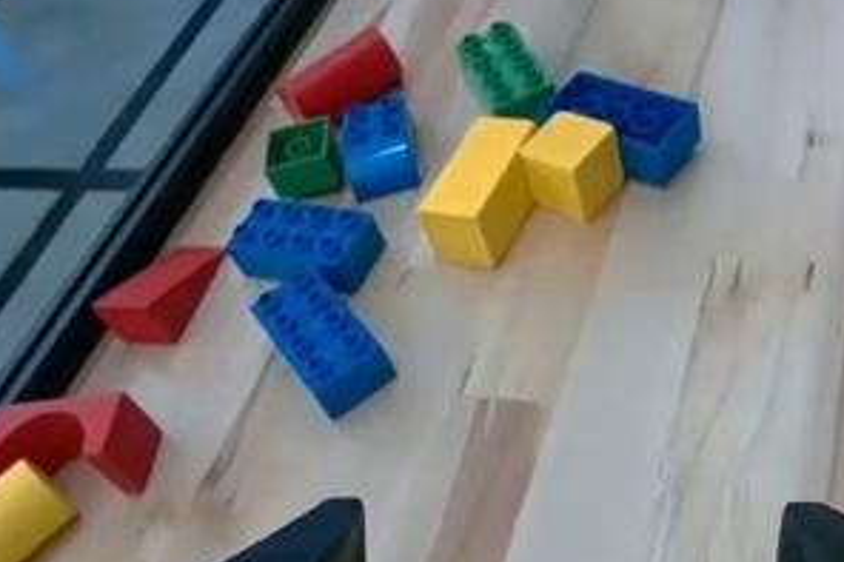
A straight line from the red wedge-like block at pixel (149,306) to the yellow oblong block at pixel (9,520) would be 11 cm long.
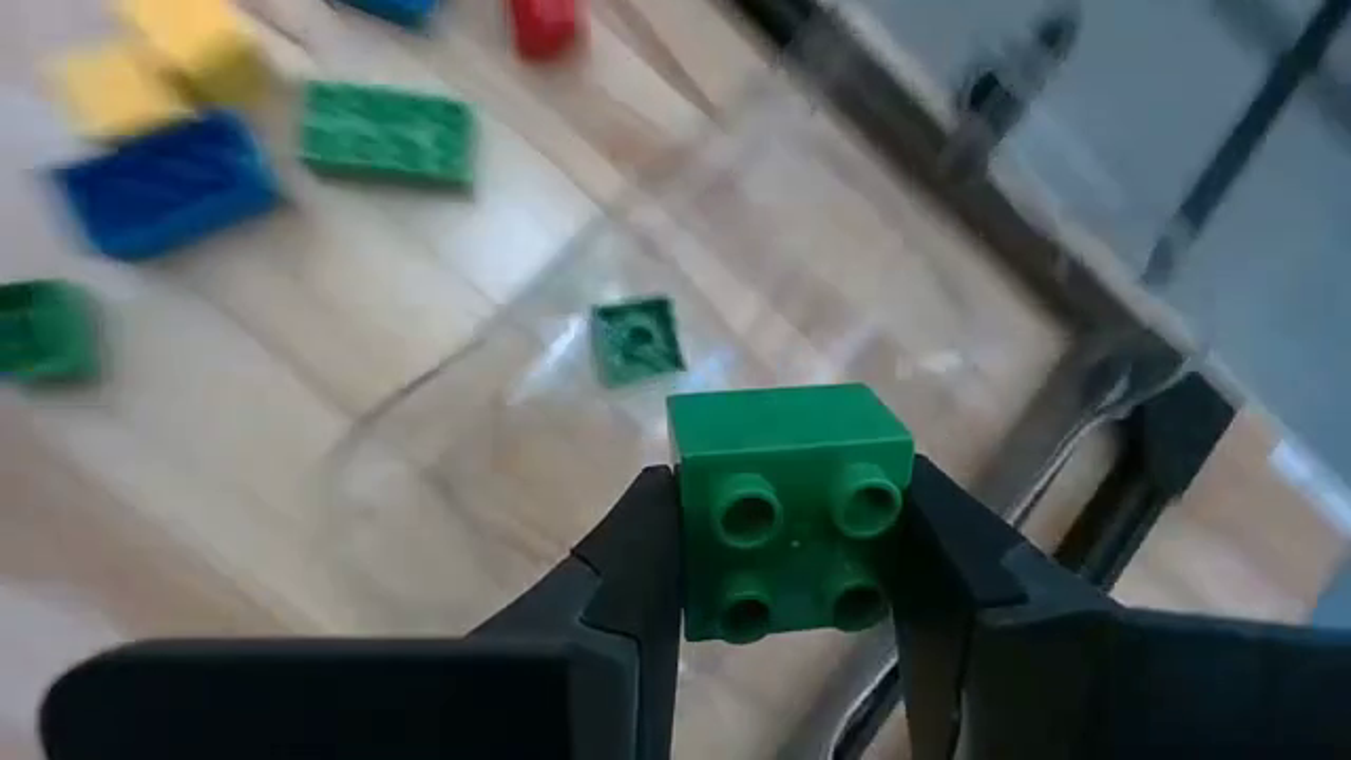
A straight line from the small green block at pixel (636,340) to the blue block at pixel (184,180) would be 17 cm long.
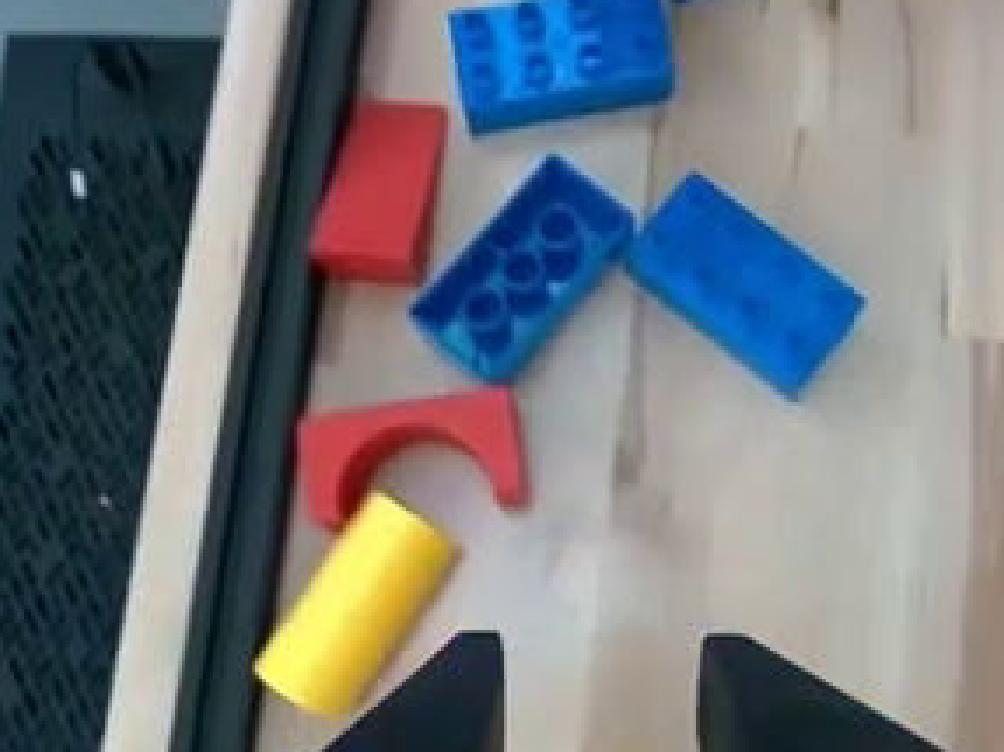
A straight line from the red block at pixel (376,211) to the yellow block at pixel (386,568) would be 11 cm long.
